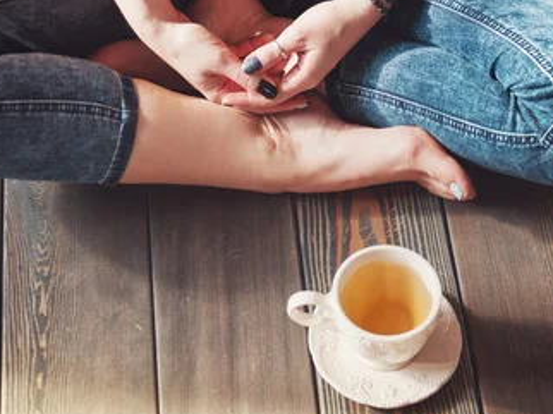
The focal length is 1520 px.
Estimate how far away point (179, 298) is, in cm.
131.9
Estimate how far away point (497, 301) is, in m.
1.309
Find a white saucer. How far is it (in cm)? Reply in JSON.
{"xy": [388, 382], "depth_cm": 125.7}
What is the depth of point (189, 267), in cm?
133.3
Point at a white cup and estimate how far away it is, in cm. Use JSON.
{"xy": [361, 337], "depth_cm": 119.6}
